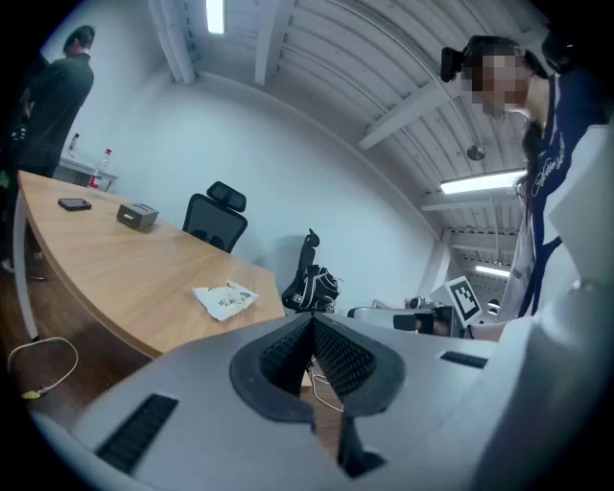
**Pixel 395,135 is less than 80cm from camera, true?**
No.

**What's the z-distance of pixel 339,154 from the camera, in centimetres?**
I'd estimate 194.4cm.

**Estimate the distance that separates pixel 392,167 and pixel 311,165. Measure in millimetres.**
roughly 1502mm

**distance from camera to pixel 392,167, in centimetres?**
Pixel 392,167 sits about 216.2cm away.

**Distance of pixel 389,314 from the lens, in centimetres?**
Roughly 14.5cm from the viewpoint.

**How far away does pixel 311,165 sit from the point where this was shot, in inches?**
Close to 72.2in.

